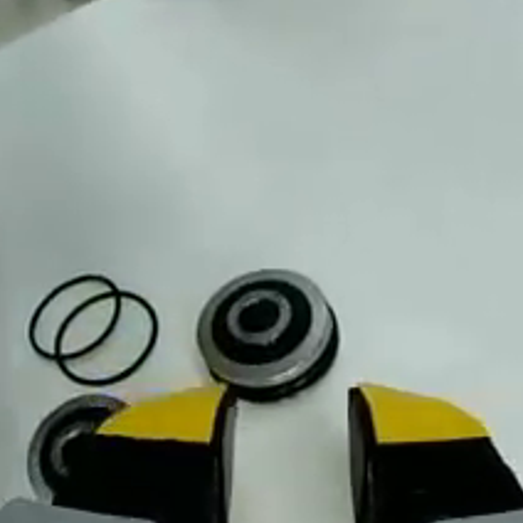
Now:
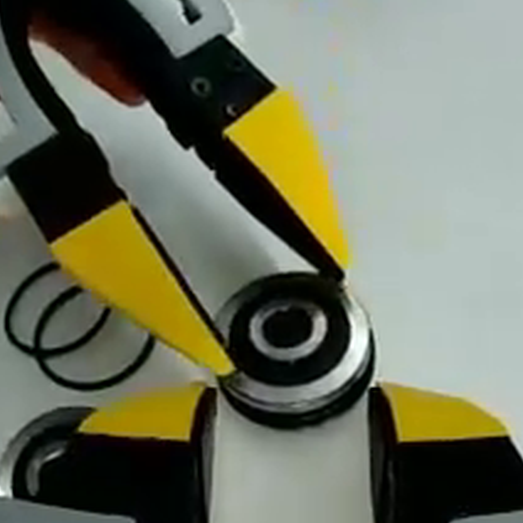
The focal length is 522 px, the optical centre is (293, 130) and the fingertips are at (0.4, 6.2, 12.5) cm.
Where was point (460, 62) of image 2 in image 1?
[428, 70]
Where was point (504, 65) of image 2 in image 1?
[469, 67]
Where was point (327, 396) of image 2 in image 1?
[293, 371]
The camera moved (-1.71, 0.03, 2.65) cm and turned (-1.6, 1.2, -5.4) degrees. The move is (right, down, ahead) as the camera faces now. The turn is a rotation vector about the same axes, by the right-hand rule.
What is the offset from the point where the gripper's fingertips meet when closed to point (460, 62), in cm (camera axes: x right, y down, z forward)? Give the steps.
In image 1: (428, 70)
Lens distortion: too large to triangulate
Depth by eye ≈ 26.2 cm
Right of the camera ≈ 8.7 cm
Down from the camera ≈ -3.5 cm
From the fingertips = (right, down, depth) - fingertips = (8.7, -3.5, 26.2) - (0.4, 6.2, 12.5) = (8.3, -9.7, 13.7) cm
Would closing now pinch that exact spot? no
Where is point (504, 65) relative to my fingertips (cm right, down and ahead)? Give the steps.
In image 1: (469, 67)
Lens distortion: too large to triangulate
Depth by eye ≈ 25.7 cm
Right of the camera ≈ 11.1 cm
Down from the camera ≈ -3.4 cm
From the fingertips = (right, down, depth) - fingertips = (11.1, -3.4, 25.7) - (0.4, 6.2, 12.5) = (10.7, -9.6, 13.2) cm
Would closing now pinch that exact spot? no
